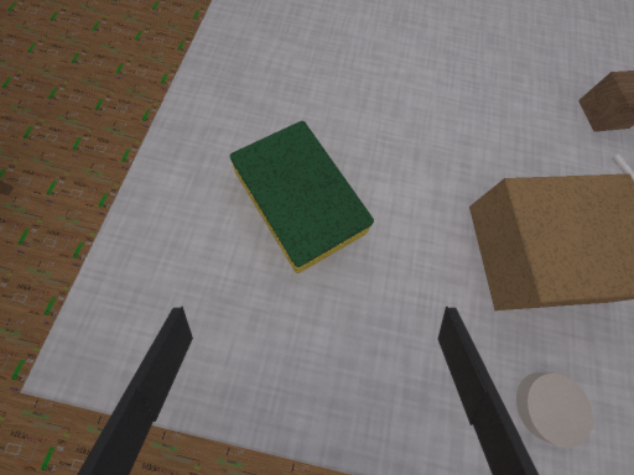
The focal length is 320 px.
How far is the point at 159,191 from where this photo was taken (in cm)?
24.1

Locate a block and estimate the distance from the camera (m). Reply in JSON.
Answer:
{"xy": [611, 103], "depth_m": 0.267}

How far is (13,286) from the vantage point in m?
1.002

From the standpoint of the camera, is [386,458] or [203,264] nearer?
[386,458]

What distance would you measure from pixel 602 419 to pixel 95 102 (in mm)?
1603

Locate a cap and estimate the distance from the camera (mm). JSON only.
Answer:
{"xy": [555, 408], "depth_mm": 199}

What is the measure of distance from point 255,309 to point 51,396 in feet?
0.428

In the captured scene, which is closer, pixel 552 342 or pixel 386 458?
pixel 386 458

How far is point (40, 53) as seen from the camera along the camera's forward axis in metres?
1.298

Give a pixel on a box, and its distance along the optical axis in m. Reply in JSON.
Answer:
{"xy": [557, 240], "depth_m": 0.197}

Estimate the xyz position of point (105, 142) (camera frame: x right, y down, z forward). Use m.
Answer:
(-0.783, -0.351, 1.185)

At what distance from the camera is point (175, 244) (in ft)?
0.751

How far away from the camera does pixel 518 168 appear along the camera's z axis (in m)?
0.268

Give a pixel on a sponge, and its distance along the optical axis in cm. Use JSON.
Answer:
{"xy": [301, 196], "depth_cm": 22.0}

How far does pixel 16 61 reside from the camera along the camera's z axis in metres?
1.279

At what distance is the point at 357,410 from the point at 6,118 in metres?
1.640

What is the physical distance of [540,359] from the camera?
0.219 m

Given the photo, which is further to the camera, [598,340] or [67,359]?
[598,340]

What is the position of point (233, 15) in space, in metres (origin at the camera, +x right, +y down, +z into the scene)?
(-0.080, -0.212, 0.304)

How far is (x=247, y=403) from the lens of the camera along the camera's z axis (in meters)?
0.199

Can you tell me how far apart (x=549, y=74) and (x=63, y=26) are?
181.8 centimetres
